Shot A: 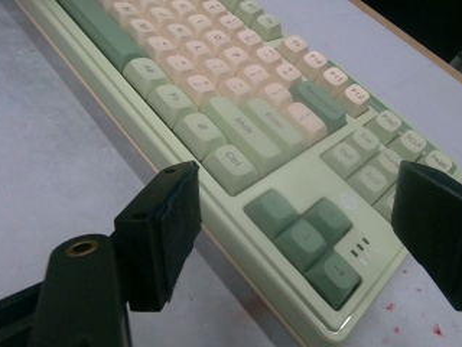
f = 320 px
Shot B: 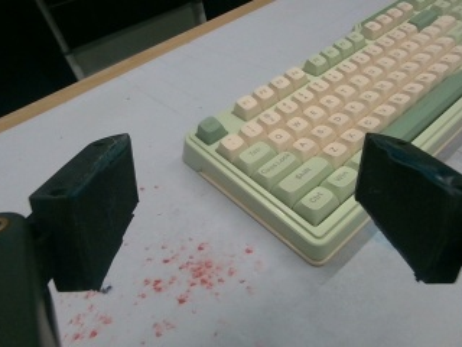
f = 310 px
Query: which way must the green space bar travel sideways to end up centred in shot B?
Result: left
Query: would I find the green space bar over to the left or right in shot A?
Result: left
